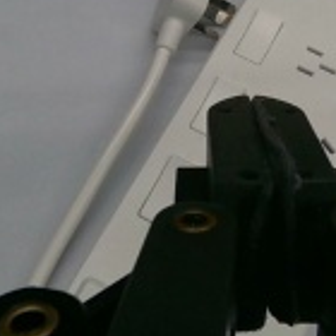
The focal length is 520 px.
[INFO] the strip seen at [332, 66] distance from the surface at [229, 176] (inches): 6.7
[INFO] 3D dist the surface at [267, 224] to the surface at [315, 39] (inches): 7.0
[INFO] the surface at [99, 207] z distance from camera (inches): 9.2
